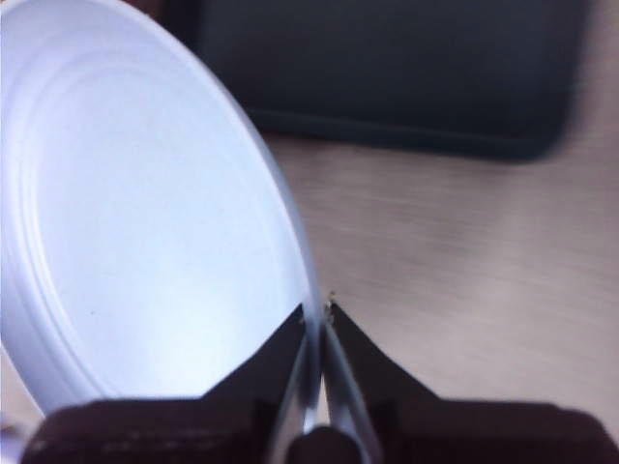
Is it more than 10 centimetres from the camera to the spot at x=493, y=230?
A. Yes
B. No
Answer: A.
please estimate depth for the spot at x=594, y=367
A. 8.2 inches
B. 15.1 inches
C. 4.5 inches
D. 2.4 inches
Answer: A.
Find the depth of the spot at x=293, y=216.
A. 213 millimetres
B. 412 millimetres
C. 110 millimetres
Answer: C.
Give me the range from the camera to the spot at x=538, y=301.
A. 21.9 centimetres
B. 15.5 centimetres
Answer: A.
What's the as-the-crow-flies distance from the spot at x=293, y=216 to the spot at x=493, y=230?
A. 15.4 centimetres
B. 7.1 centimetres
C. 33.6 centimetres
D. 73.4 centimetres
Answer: A.
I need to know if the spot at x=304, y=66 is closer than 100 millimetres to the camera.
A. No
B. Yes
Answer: A.
